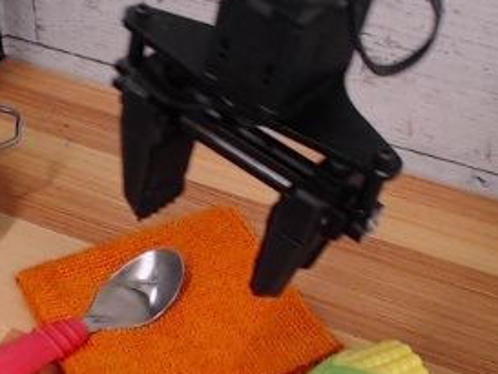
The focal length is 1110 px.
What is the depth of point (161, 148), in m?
0.371
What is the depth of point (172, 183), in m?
0.394
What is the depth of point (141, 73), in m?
0.356
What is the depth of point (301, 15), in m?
0.302
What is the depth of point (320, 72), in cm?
33.4
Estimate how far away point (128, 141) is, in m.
0.366
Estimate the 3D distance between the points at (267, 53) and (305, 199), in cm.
4.5
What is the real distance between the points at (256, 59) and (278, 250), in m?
0.063
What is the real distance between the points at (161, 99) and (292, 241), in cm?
6.3
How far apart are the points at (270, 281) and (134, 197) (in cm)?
5.8
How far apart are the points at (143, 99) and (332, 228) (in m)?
0.073
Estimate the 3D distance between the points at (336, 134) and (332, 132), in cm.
0.1
